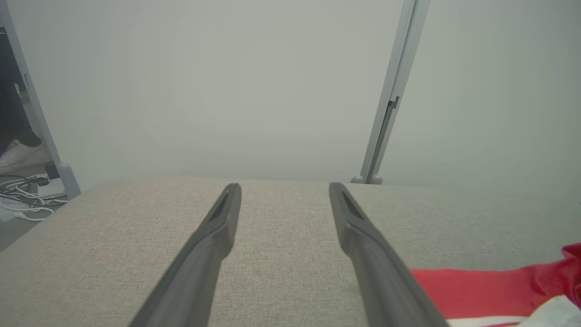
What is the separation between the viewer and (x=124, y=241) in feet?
0.860

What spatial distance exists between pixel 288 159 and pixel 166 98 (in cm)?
39.4

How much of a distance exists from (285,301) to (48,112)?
2.780 ft

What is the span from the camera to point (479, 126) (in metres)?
0.706

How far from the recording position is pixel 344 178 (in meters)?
0.763

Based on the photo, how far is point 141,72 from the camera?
0.573 metres

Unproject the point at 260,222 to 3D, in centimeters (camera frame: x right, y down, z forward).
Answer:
(-4.2, 6.9, 31.0)

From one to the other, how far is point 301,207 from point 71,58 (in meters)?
0.712

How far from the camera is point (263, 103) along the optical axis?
2.082 feet

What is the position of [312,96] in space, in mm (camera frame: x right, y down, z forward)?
(61, -222, 635)

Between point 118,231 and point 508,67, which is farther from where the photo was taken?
point 508,67

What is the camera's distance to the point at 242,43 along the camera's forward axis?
564 mm

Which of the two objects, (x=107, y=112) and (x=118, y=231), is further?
(x=107, y=112)

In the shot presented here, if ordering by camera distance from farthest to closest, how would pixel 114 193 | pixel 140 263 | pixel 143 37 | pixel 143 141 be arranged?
1. pixel 143 141
2. pixel 143 37
3. pixel 114 193
4. pixel 140 263

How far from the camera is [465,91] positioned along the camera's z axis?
25.75 inches

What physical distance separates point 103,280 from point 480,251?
0.451m

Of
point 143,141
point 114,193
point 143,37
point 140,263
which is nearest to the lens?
point 140,263

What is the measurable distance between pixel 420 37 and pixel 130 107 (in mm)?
832

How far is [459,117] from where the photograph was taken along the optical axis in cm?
69.1

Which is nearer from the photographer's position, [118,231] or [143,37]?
[118,231]

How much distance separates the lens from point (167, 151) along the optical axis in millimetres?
679

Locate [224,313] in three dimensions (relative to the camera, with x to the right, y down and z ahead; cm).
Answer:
(-6.0, 12.7, 19.6)

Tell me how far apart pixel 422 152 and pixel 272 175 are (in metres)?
0.514
